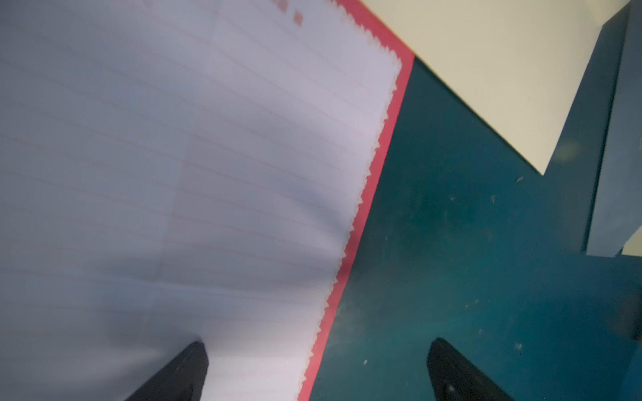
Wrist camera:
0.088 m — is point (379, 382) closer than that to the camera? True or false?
false
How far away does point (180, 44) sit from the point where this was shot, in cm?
Approximately 7.3 cm.
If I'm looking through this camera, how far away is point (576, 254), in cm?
Depth: 23.4 cm.
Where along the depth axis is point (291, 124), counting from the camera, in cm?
9.2 cm from the camera.
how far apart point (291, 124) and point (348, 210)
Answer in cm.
It comes to 4.7 cm.
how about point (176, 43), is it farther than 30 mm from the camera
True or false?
true
